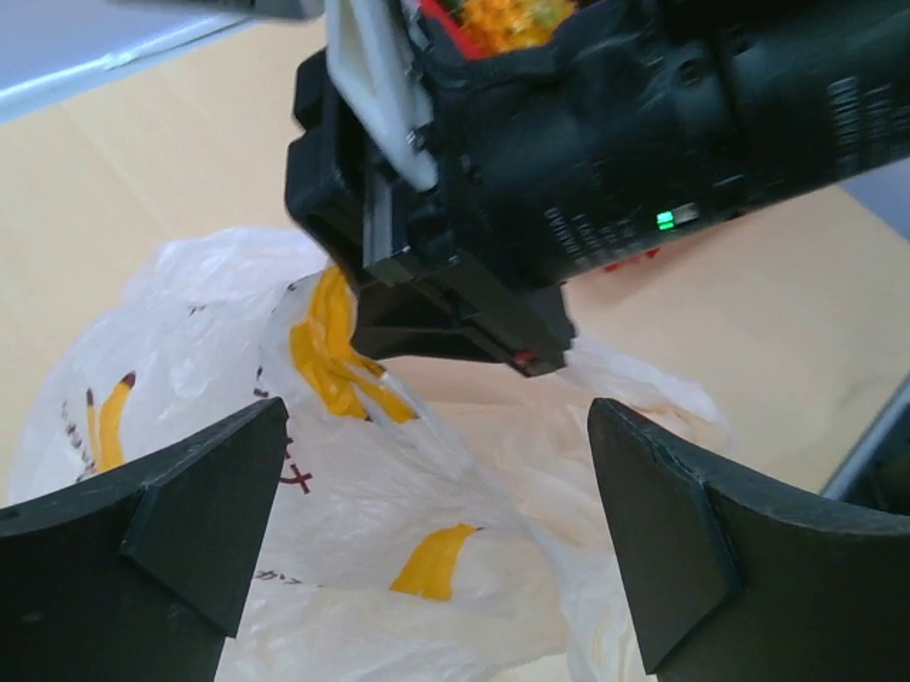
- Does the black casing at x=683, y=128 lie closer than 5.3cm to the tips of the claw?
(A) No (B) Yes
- A
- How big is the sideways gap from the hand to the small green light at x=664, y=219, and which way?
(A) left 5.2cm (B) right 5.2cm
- B
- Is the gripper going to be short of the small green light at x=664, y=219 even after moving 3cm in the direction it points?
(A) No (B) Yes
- A
